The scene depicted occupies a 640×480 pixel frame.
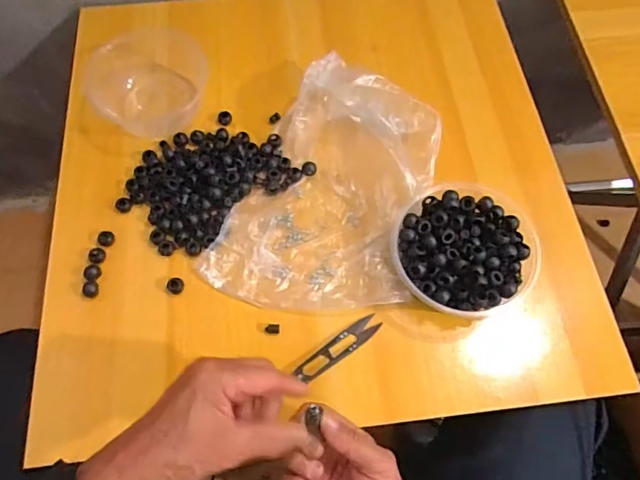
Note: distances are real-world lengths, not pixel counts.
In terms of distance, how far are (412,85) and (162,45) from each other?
341 millimetres

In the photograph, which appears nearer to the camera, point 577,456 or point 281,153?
point 577,456

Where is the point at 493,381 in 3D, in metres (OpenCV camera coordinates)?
(0.172, 0.141, 0.474)

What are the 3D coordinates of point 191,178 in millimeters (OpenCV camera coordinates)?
(-148, -70, 549)

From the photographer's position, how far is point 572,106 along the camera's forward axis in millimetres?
958

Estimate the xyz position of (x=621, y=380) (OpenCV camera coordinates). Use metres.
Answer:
(0.300, 0.140, 0.476)

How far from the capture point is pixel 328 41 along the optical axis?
0.659 m

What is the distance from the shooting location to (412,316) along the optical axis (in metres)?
0.502

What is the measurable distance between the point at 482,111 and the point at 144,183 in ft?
1.400

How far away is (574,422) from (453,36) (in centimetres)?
49.4

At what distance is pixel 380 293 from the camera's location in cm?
50.0

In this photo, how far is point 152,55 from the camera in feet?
2.089

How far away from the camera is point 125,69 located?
61.8cm

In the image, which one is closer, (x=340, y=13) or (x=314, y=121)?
(x=314, y=121)

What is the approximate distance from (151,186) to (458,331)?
377mm

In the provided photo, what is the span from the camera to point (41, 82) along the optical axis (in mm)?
793

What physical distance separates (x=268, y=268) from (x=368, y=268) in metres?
0.108

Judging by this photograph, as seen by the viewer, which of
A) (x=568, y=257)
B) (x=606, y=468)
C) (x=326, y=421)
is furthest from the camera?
(x=606, y=468)

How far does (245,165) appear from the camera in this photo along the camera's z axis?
55.7cm

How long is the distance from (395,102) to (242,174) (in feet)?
0.663

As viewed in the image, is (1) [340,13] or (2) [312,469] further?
(1) [340,13]

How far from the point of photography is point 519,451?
18.07 inches

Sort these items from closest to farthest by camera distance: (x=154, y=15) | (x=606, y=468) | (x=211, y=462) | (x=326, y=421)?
(x=211, y=462), (x=326, y=421), (x=154, y=15), (x=606, y=468)
